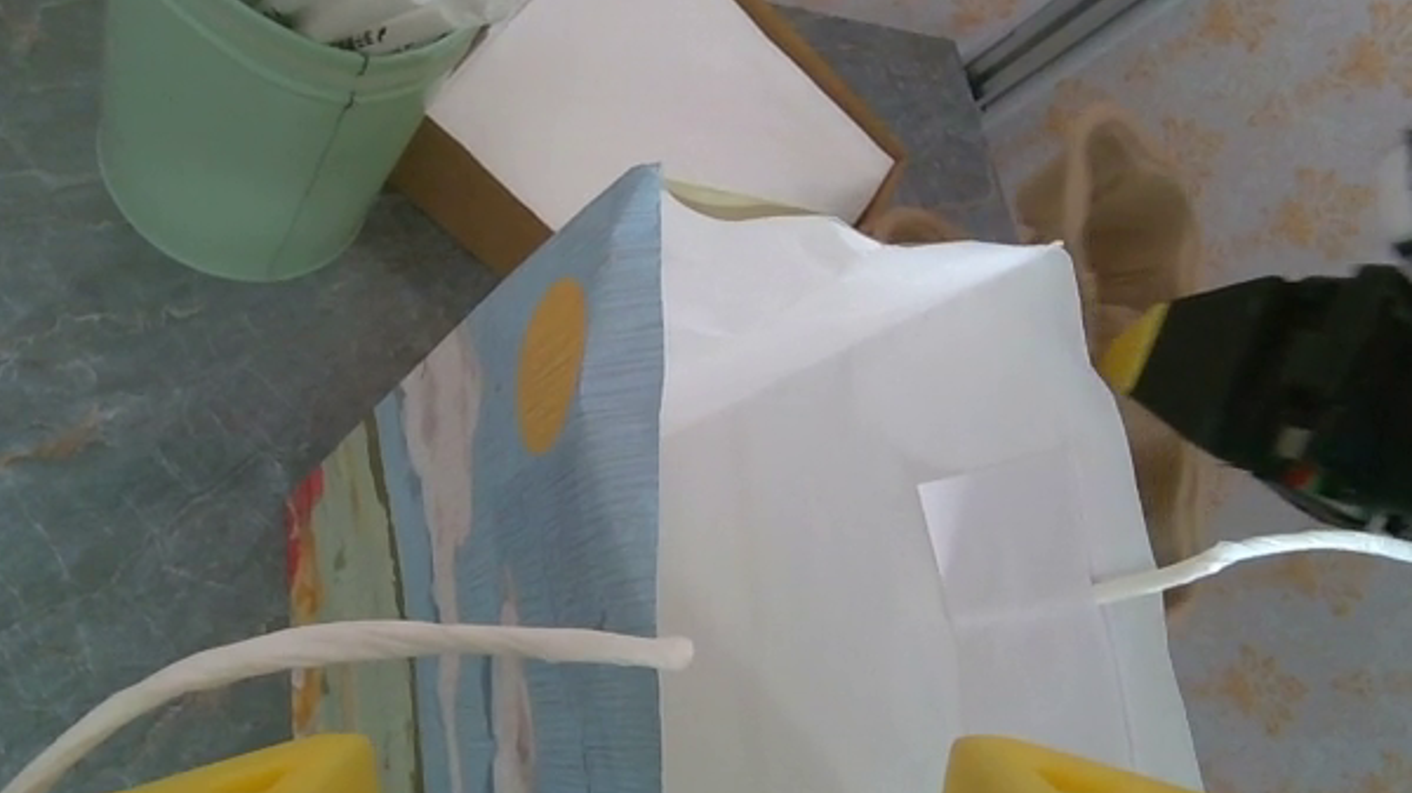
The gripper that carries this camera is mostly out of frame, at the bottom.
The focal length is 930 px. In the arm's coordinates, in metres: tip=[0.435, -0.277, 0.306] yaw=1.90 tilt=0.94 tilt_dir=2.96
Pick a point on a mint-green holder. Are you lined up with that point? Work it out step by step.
Mint-green holder: at (252, 137)
Where the gripper would land, going straight down: (215, 760)
Offset right in the image ≈ -0.028 m (measured in the arm's xy plane; from this camera angle, the point appears right of the landing spot)
Offset up in the image ≈ 0.183 m
Image right, in the arm's axes = (cos(yaw), sin(yaw)) = (cos(1.90), sin(1.90)) = (-0.323, 0.946)
Image up, in the arm's axes = (-sin(yaw), cos(yaw)) = (-0.946, -0.323)
Move = offset right × image right + offset up × image up = -0.028 × (-0.323, 0.946) + 0.183 × (-0.946, -0.323) = (-0.164, -0.086) m
Target = tip + move = (0.435, -0.277) + (-0.164, -0.086) = (0.271, -0.363) m
Distance to move = √((-0.164)² + (-0.086)²) = 0.185 m
Lined up (within 0.02 m)? 0.185 ≥ 0.02, so no
